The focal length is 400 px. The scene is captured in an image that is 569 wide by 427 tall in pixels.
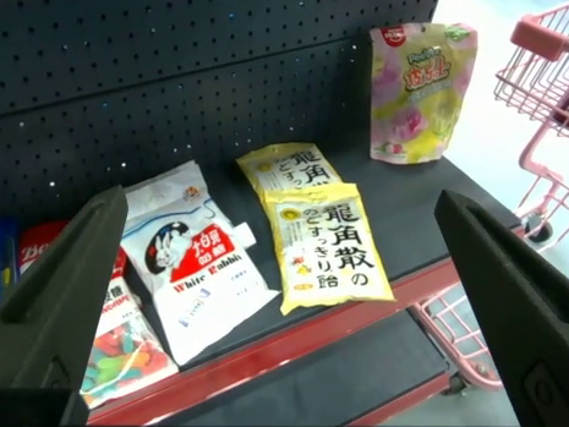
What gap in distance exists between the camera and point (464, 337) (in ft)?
2.930

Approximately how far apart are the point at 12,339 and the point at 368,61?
2.097ft

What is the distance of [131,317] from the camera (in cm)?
41.0

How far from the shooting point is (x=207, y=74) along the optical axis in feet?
1.690

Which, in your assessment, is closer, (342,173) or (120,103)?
(120,103)

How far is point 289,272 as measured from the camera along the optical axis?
47.3 centimetres

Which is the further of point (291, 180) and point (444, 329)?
point (444, 329)

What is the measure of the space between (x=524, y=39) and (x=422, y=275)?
336mm

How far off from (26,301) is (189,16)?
1.501ft

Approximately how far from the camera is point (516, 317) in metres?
0.092

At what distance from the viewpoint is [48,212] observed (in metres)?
0.530

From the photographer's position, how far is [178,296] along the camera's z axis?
16.93 inches

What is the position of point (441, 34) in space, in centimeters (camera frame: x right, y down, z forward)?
(22.5, -25.7, 59.3)

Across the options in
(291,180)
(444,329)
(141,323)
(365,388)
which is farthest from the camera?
(444,329)

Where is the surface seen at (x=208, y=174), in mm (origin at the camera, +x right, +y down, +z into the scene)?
(-115, -59, 606)

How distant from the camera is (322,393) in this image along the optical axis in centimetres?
78.5

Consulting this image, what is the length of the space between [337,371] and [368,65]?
581 mm

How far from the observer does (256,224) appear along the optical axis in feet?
1.781

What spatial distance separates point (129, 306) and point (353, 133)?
0.464 meters

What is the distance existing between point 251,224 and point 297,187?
90 millimetres

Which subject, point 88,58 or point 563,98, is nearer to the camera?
point 88,58

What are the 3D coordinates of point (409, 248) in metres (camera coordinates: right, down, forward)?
(0.165, 0.048, 0.540)

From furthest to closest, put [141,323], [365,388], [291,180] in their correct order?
[365,388]
[291,180]
[141,323]
